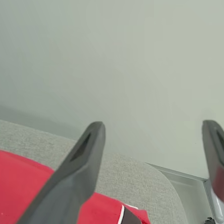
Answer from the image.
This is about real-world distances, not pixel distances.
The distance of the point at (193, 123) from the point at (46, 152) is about 17.9 inches.
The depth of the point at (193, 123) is 25.4 inches.
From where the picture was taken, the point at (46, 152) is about 11.9 inches away.
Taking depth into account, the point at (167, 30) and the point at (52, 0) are 8.5 inches apart.
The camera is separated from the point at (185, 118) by 25.0 inches.
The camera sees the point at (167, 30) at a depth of 18.4 inches.
